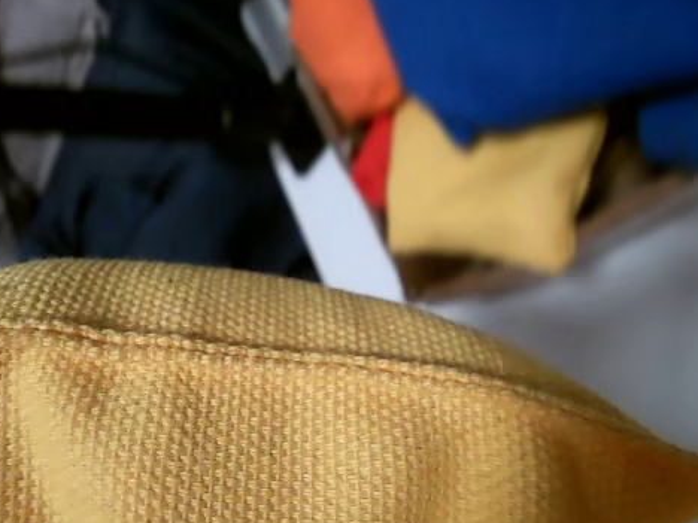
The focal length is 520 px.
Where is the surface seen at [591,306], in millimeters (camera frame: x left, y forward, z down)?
(-108, 243, 20)

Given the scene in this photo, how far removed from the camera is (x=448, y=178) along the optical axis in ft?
0.643

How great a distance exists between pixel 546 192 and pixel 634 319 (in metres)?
0.095

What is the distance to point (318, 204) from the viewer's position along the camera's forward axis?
0.348 metres

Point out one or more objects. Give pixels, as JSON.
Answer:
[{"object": "blue bag", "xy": [552, 2]}]

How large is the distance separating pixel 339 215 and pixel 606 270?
0.521 feet

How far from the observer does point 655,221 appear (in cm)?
22.1

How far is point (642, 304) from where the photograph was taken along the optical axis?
0.753 feet

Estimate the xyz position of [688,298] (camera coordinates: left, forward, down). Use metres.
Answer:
(-0.135, 0.218, 0.015)

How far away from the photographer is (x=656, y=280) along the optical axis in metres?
0.225

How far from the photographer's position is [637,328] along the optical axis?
0.762 feet

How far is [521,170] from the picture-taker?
178mm

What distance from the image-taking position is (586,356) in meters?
0.247

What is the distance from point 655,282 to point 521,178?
0.091 metres
